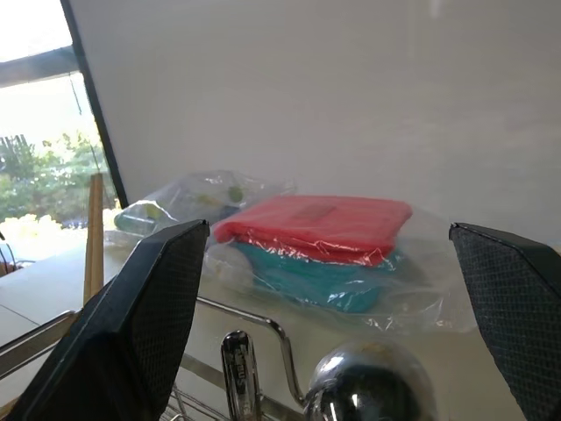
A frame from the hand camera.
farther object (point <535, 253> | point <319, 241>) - Point <319, 241>
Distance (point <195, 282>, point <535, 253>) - 0.077 metres
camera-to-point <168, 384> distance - 0.070 metres
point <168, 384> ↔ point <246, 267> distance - 0.348 metres
